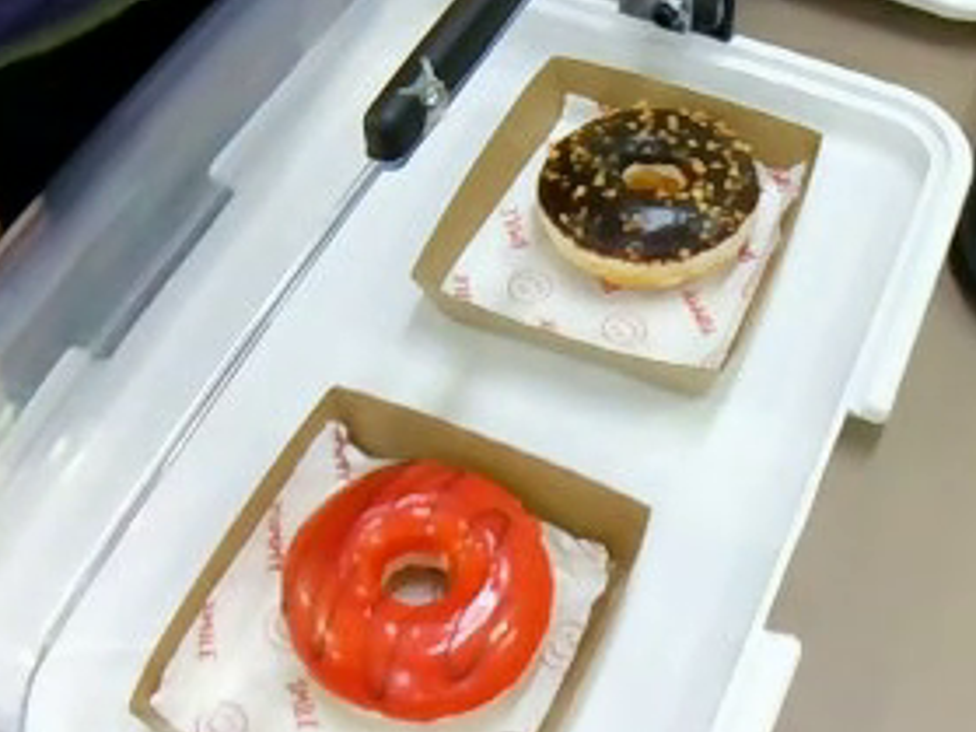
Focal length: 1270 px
Determine whether the red-glazed donut is narrower than 2in. (Y/N)
N

Identify the one closer to the camera: the small brown cardboard holder near <386, 432> or the red-glazed donut.
the red-glazed donut

